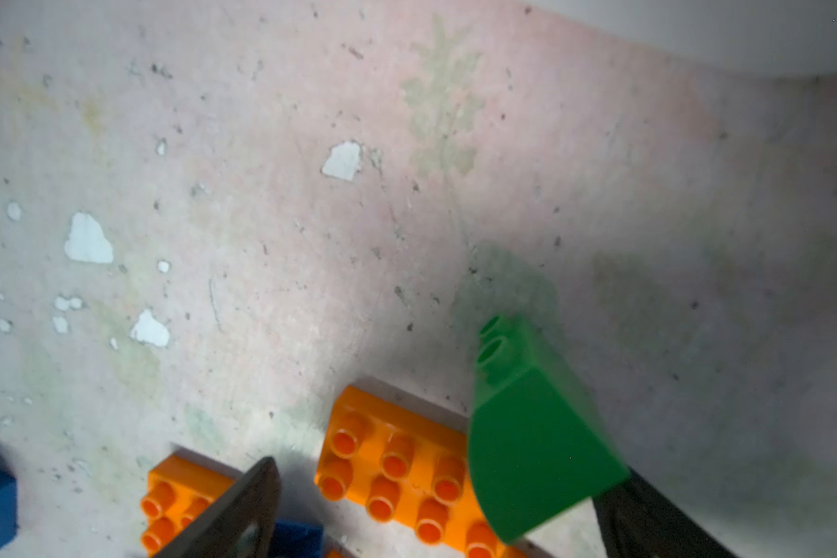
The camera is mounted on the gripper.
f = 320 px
Of the orange oblong plastic brick at (394,465) and the green brick at (544,460), how many sit further left in the photo than the green brick at (544,460): one or none?
One

With equal real widths, which would appear wider in the image: the orange oblong plastic brick at (394,465) or the green brick at (544,460)?
The green brick

If the orange oblong plastic brick at (394,465) were shoved sideways into the green brick at (544,460), which side of the orange oblong plastic brick at (394,465) would take the hit, left or right, as the camera sees it?
Right

